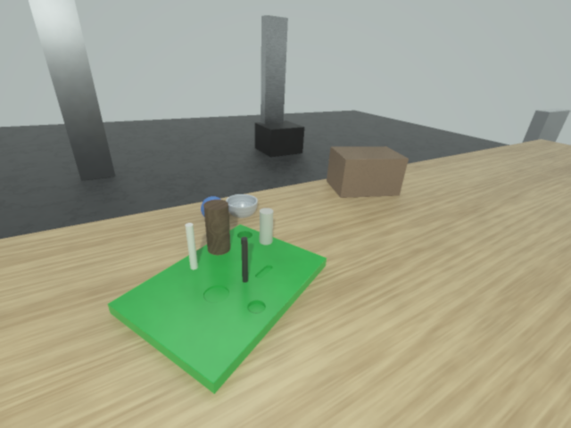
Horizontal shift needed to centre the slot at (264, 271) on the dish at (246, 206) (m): 0.184 m
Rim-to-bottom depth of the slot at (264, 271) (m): 0.004 m
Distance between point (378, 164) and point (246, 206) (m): 0.268 m
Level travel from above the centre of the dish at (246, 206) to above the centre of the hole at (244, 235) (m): 0.097 m
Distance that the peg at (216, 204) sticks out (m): 0.066 m
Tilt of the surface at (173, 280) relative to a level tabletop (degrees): 0 deg
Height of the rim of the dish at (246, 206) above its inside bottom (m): 0.021 m
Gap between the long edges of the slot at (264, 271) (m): 0.010 m
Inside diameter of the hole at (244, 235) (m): 0.022 m
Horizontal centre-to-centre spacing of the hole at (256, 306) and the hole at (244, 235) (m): 0.141 m
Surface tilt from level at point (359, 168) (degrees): 90 deg
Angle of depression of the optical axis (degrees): 28 deg
